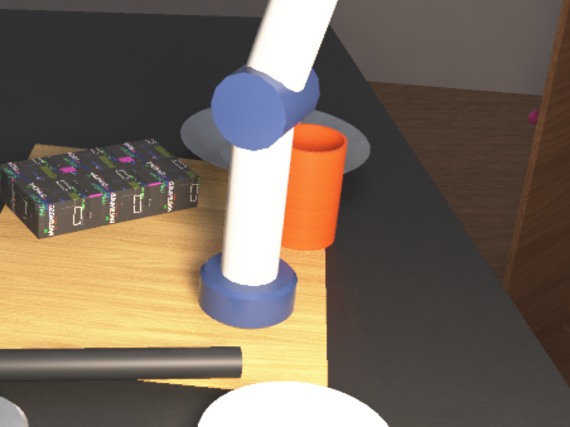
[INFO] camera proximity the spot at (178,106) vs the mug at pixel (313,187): the mug at pixel (313,187)
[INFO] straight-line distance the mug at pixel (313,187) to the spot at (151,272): 16.8 cm
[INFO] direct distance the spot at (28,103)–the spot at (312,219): 43.7 cm
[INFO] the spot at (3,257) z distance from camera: 109.4 cm
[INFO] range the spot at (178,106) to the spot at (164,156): 22.5 cm
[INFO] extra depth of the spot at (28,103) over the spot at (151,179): 22.6 cm
